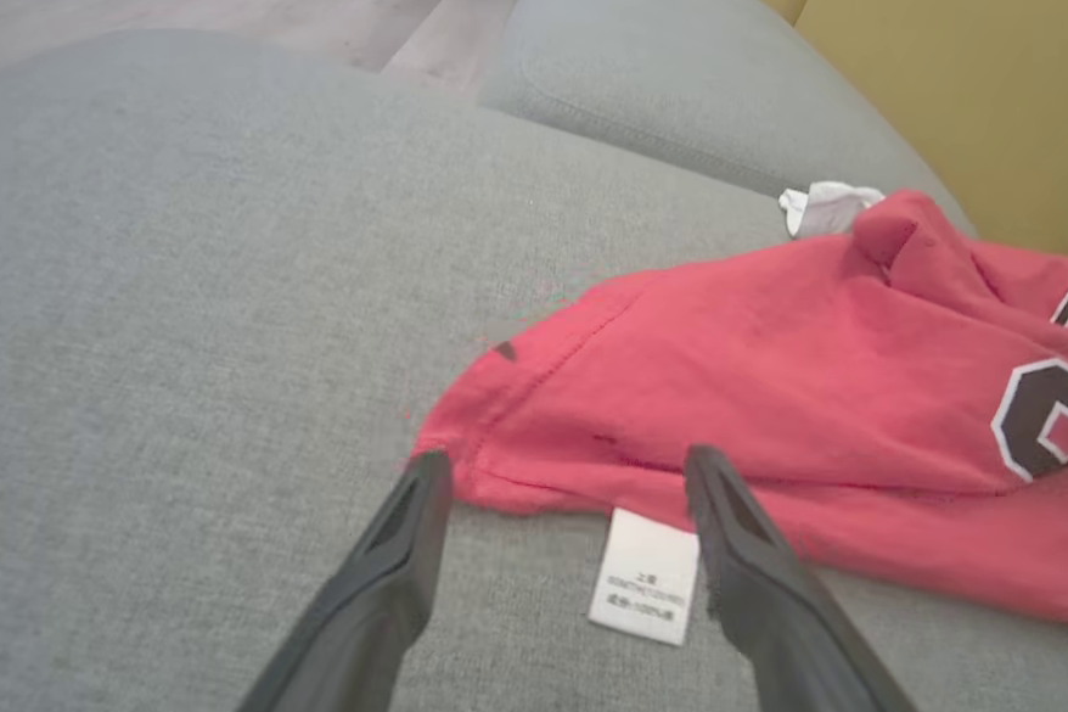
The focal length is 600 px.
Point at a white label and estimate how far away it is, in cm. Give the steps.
Pixel: (644, 588)
Opposite edges: (634, 634), (660, 524)
Span in the image = sqrt((660 - 634)^2 + (634 - 524)^2) = 113 px
True span: about 3.2 cm
Distance from the camera = focal length * true span / span in the image = 600 * 3.2 / 113 = 17.0 cm
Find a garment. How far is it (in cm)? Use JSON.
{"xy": [973, 448], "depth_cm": 20.2}
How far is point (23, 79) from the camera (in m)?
0.25
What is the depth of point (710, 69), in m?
0.63
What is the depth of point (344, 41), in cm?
133.9
